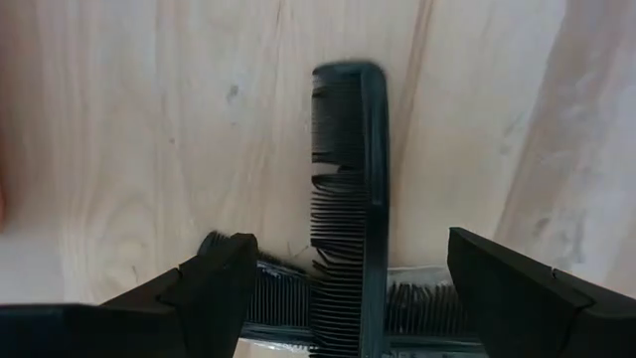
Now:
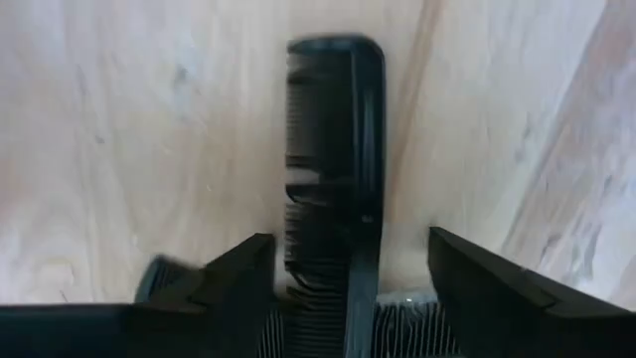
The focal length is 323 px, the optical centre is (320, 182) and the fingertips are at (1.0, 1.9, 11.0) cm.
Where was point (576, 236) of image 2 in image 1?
[563, 220]
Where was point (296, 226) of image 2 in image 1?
[319, 209]
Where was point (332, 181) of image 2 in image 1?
[348, 172]
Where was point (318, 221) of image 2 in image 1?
[336, 204]
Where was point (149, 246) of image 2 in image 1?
[202, 226]
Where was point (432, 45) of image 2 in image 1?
[422, 65]
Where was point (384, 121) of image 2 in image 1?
[386, 122]
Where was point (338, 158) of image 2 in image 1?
[352, 155]
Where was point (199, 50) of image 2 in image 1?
[247, 74]
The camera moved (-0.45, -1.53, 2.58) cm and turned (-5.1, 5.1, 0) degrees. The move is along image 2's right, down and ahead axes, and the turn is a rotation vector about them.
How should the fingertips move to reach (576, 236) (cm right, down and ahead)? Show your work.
Match in image 1: (563, 220)
Lens distortion: small
Without the rotation = (563, 220) rotated by (5.1, -5.1, 0) degrees = (519, 190)
Parallax in x = 519 - 576 = -57 px
Pixels from centre = 519 - 320 = 199 px
Depth = (focal length · move right - pixels from centre · move ahead) / parallax = (323 · (-0.45) - 199 · 2.58) / (-57) = (-145.35 - 513.42) / (-57) = -658.77 / (-57) = 11.6 cm
Right of the camera ≈ 9.4 cm
Down from the camera ≈ 1.9 cm
From the fingertips = (right, down, depth) - fingertips = (9.4, 1.9, 11.6) - (1.0, 1.9, 11.0) = (8.4, 0.0, 0.6) cm
Between the fingers? no
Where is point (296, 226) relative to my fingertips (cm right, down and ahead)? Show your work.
Match in image 1: (319, 209)
Lens distortion: small
Without the rotation = (319, 209) rotated by (5.1, -5.1, 0) degrees = (290, 180)
Parallax in y = 180 - 226 = -46 px
Pixels from centre = 180 - 182 = -2 px
Depth = (focal length · move down - pixels from centre · move ahead) / parallax = (323 · (-1.53) - (-2) · 2.58) / (-46) = (-494.19 - (-5.16)) / (-46) = -489.03 / (-46) = 10.6 cm
Right of the camera = (x - centre x) · depth / focal length = (296 - 320) · 10.6 / 323 = -0.8 cm
Down from the camera = (y - centre y) · depth / focal length = (226 - 182) · 10.6 / 323 = 1.4 cm
From the fingertips = (right, down, depth) - fingertips = (-0.8, 1.4, 10.6) - (1.0, 1.9, 11.0) = (-1.8, -0.5, -0.4) cm
Between the fingers? yes
